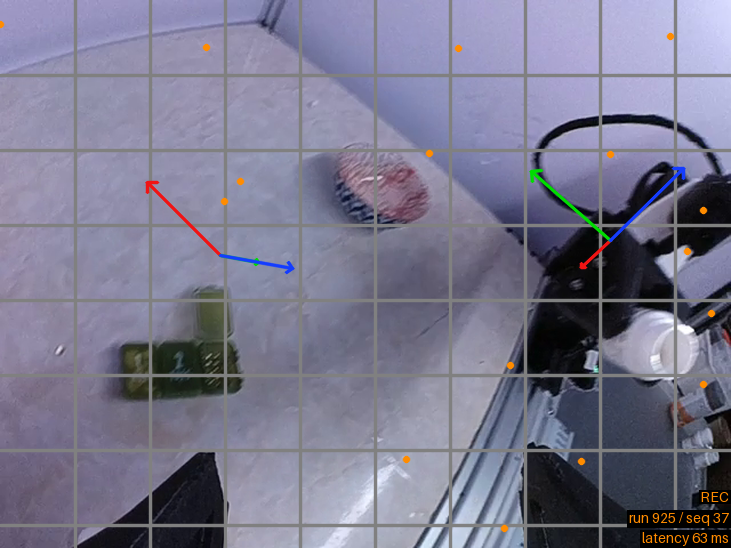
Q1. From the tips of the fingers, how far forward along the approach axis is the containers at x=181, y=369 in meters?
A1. 0.141m

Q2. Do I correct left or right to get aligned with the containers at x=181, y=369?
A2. left

